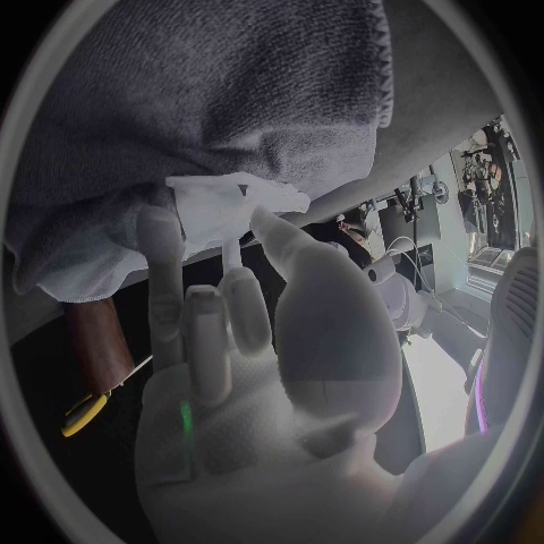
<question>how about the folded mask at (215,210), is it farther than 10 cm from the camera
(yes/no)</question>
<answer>yes</answer>
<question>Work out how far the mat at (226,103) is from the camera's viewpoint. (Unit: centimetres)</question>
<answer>3.9 cm</answer>
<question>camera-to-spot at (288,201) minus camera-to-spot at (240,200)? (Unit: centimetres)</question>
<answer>4.5 cm</answer>
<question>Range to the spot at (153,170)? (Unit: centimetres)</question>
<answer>4.2 cm</answer>
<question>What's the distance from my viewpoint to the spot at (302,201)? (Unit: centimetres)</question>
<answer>18.7 cm</answer>
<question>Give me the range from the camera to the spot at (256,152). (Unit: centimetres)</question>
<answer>7.6 cm</answer>
